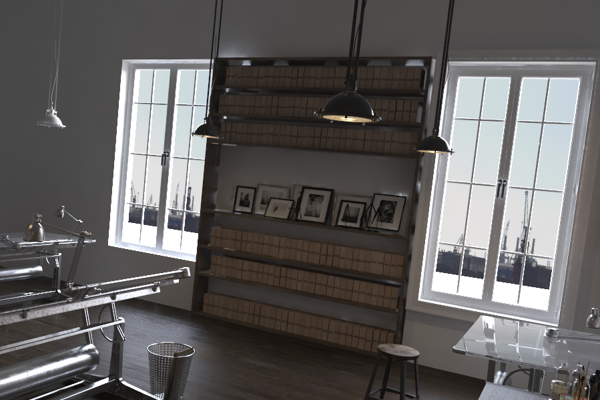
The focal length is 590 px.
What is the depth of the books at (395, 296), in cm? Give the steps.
Opposite edges: (395, 286), (393, 308)
Physical span ≈ 23.0 cm
Span in pixels = √((395 − 393)² + (308 − 286)²) = 22 px
Distance = focal length × physical span / span in pixels = 590 × 23.0 / 22 = 616.8 cm
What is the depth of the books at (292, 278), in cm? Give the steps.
Opposite edges: (293, 268), (290, 288)
Physical span ≈ 22.7 cm
Span in pixels = √((293 − 290)² + (288 − 268)²) = 20 px
Distance = focal length × physical span / span in pixels = 590 × 22.7 / 20 = 669.6 cm
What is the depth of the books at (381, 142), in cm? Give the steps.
Opposite edges: (382, 130), (379, 153)
Physical span ≈ 23.3 cm
Span in pixels = √((382 − 379)² + (153 − 130)²) = 23 px
Distance = focal length × physical span / span in pixels = 590 × 23.3 / 23 = 597.7 cm
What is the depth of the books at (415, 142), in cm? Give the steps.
Opposite edges: (415, 132), (413, 155)
Physical span ≈ 23.0 cm
Span in pixels = √((415 − 413)² + (155 − 132)²) = 23 px
Distance = focal length × physical span / span in pixels = 590 × 23.0 / 23 = 590.0 cm
